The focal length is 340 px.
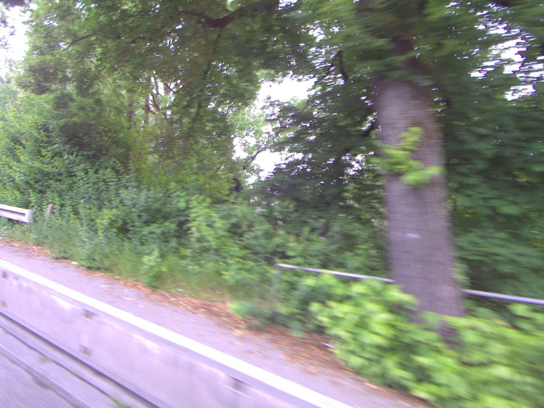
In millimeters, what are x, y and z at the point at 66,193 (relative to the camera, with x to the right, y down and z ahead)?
(-5008, -248, 8041)

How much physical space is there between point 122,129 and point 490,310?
9.50 m

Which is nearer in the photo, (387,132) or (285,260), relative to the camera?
(387,132)

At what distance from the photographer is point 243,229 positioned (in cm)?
544

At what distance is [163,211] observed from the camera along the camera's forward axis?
6618 mm

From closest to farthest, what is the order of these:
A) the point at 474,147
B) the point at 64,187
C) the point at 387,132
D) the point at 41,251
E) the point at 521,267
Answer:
the point at 387,132 < the point at 474,147 < the point at 521,267 < the point at 41,251 < the point at 64,187

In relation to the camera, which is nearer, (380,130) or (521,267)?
(380,130)

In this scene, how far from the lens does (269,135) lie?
5.63m

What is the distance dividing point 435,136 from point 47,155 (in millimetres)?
8563

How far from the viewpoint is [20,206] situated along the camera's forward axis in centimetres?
847

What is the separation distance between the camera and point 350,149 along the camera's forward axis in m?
5.15

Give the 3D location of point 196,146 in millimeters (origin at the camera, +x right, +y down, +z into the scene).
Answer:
(-1688, -1246, 7496)

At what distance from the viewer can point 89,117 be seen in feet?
28.9

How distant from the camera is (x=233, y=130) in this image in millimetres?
7768

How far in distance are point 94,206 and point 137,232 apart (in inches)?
63.8

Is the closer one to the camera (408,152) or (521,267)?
(408,152)

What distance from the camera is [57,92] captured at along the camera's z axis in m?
7.00

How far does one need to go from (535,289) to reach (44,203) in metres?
9.58

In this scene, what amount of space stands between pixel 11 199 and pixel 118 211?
4.20 m

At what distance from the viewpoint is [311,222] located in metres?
5.92

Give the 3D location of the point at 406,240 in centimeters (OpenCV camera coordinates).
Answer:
(129, 34, 324)

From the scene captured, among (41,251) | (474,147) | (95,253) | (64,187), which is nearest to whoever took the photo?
(474,147)

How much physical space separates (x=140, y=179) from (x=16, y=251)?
292cm
